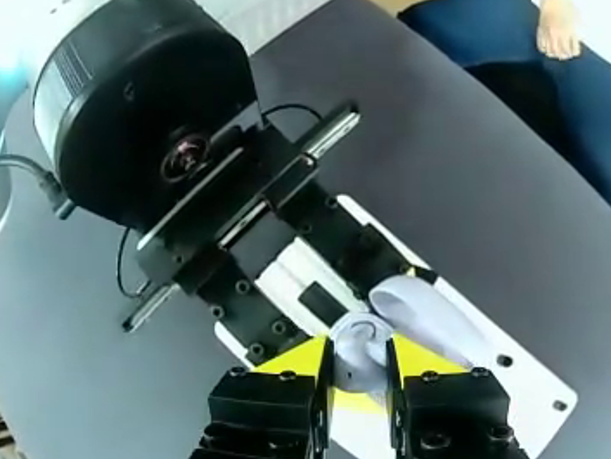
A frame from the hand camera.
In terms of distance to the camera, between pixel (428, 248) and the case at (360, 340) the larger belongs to pixel (428, 248).
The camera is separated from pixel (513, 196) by 29.9cm.
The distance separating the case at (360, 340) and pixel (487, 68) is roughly 74.4cm.
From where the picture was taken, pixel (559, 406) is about 24.3cm away.
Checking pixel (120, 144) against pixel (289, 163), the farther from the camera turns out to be pixel (289, 163).
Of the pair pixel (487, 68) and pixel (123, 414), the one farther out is pixel (487, 68).
